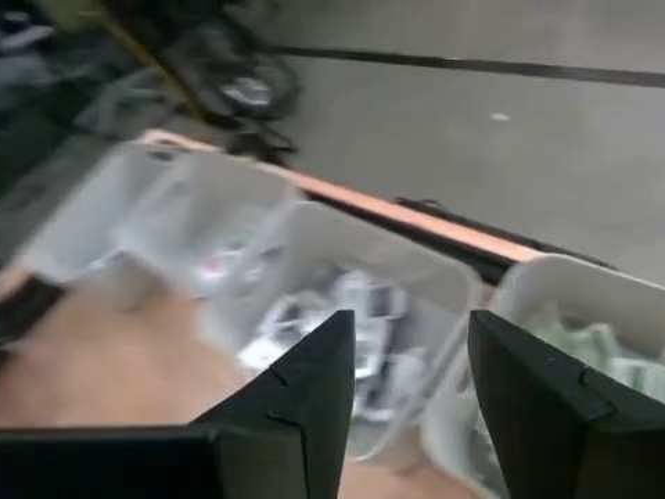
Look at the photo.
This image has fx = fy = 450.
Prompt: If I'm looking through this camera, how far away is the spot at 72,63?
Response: Roughly 287.3 cm.

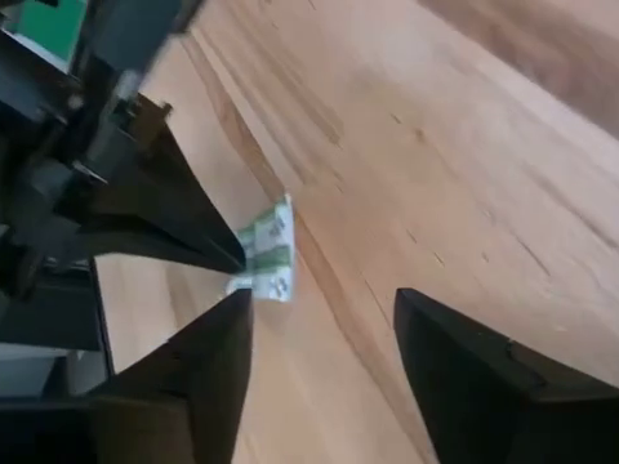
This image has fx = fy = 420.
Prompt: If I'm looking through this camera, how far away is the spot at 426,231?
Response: Roughly 13.9 cm.

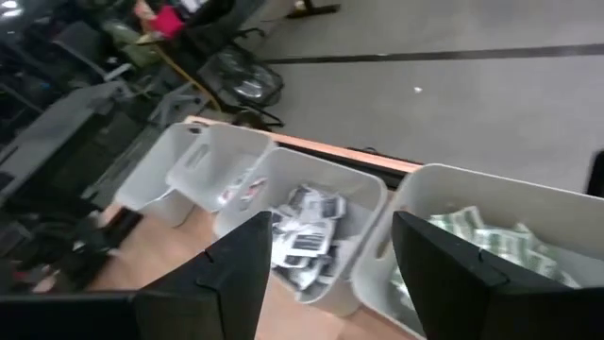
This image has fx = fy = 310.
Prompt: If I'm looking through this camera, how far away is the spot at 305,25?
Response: Roughly 303.1 cm.

